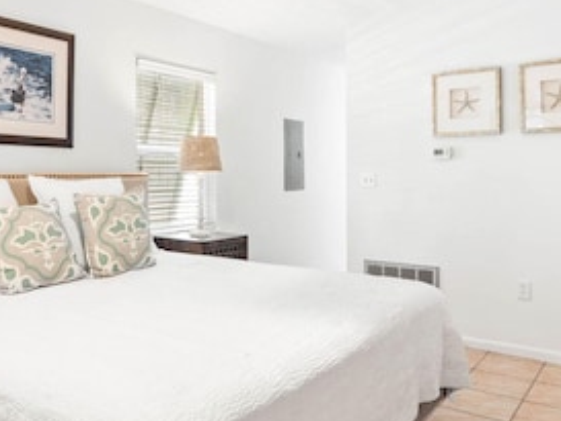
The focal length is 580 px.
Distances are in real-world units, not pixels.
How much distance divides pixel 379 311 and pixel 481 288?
218 centimetres

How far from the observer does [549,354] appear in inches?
151

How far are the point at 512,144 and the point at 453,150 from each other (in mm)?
389

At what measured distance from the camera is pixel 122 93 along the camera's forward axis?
3.82 m

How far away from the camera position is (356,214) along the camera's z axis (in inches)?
180

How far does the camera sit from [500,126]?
12.9ft

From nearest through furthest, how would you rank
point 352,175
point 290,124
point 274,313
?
point 274,313
point 352,175
point 290,124

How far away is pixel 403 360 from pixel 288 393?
78 centimetres

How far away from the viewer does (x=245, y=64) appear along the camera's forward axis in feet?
16.3

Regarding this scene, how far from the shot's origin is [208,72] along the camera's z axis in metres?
4.56

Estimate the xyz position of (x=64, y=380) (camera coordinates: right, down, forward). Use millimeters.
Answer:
(-526, 411, 1381)

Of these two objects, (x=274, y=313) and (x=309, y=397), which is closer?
(x=309, y=397)

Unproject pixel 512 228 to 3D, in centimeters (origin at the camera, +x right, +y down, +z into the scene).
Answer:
(152, 11, 394)

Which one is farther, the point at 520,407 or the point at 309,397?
the point at 520,407

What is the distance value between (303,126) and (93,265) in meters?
3.41

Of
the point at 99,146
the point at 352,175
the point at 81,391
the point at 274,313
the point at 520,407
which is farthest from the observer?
the point at 352,175

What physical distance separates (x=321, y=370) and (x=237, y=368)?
253 mm

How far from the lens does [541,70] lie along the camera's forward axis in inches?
148

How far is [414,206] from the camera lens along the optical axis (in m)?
4.32

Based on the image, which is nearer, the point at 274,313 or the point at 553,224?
the point at 274,313

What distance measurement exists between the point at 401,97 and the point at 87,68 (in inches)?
89.6

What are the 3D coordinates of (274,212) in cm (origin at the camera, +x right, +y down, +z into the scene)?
(-7, 1, 536)

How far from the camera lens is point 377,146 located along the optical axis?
14.6 ft
